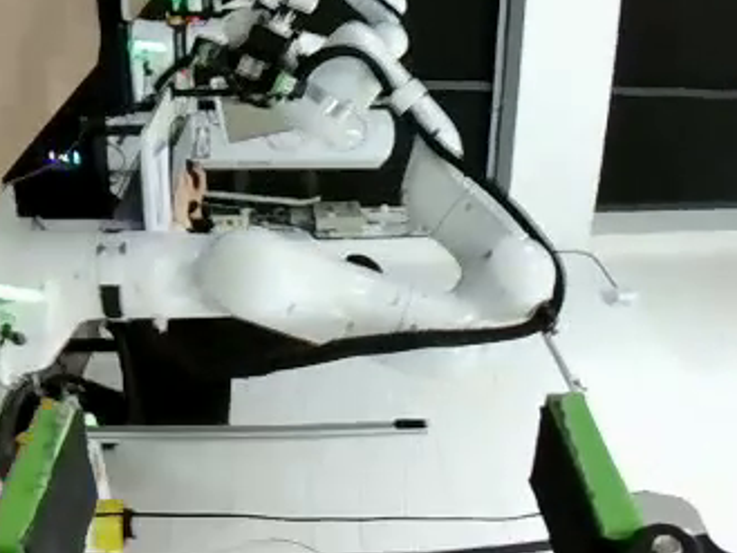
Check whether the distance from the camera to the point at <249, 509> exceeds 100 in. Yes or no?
yes
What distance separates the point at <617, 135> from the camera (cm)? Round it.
approx. 534 cm
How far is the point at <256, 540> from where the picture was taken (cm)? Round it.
approx. 323 cm
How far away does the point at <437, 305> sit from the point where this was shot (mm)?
approx. 988 mm
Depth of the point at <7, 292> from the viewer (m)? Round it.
approx. 0.91 m
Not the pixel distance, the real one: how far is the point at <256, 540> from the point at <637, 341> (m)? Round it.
approx. 2.44 m
